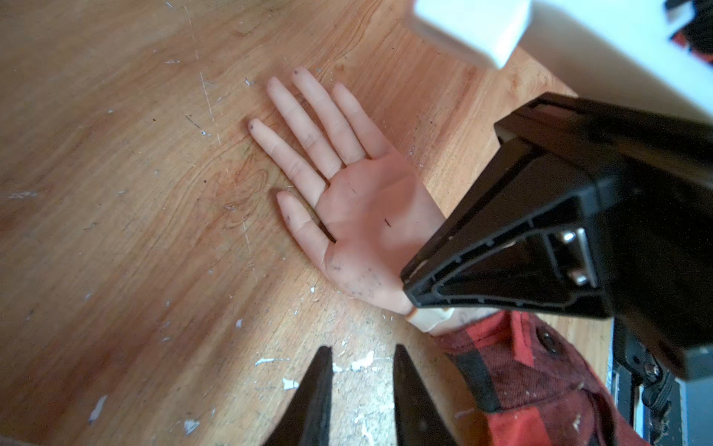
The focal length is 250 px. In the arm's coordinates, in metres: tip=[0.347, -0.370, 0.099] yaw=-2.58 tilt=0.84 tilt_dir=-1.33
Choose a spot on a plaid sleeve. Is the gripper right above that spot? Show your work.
Plaid sleeve: pixel (543, 398)
Spot straight below the gripper: (321, 334)
Offset right in the image: about 0.118 m
Offset up in the image: about -0.030 m
Image right, in the arm's axes = (cos(yaw), sin(yaw)) = (cos(-2.58), sin(-2.58)) = (-0.846, -0.533)
Image up, in the arm's axes = (-sin(yaw), cos(yaw)) = (0.533, -0.846)
Move = offset right * image right + offset up * image up = 0.118 * (-0.846, -0.533) + (-0.030) * (0.533, -0.846) = (-0.116, -0.038) m
New position = tip + move = (0.347, -0.370) + (-0.116, -0.038) = (0.231, -0.408) m
Distance to move = sqrt((-0.116)^2 + (-0.038)^2) = 0.122 m
Lined up (within 0.02 m)? 0.122 >= 0.02, so no
